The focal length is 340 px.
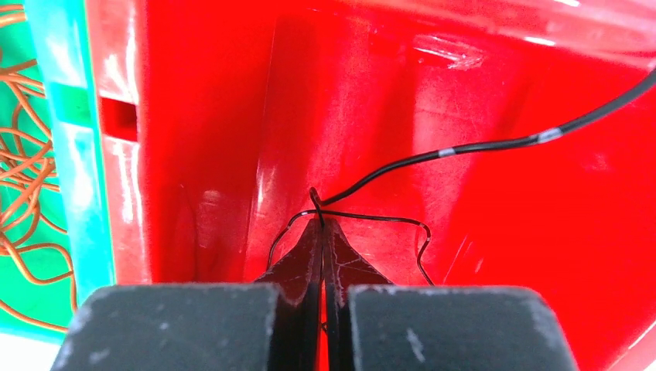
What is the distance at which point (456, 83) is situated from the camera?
0.397 ft

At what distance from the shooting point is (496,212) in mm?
142

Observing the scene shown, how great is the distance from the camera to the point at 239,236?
13.6cm

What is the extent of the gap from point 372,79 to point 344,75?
0.40 inches

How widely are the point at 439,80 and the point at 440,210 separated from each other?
0.055 meters

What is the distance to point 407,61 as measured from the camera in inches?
4.65

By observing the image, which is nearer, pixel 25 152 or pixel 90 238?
pixel 90 238

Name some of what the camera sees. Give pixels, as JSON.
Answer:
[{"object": "single black cable", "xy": [322, 222]}]

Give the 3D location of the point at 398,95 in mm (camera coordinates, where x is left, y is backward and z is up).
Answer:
(-26, -123, 34)

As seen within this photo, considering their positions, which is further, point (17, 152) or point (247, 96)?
point (17, 152)

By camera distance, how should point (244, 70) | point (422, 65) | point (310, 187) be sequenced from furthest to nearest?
point (310, 187), point (422, 65), point (244, 70)

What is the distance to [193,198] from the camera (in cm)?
8.5

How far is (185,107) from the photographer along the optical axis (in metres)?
0.070

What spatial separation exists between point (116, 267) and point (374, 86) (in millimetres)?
96

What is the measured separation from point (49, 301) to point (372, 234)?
154 millimetres

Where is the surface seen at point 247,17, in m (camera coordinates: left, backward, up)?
(0.021, -0.089, 0.046)

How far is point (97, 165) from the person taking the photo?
0.062 m

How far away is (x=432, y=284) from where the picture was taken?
0.532 feet
